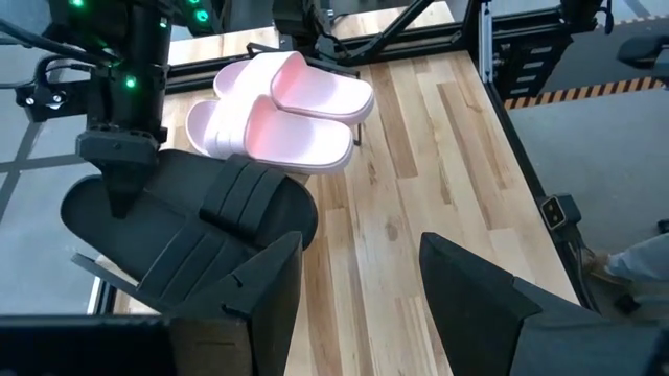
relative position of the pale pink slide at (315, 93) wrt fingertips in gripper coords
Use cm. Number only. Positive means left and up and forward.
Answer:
[+4.4, +2.0, +42.9]
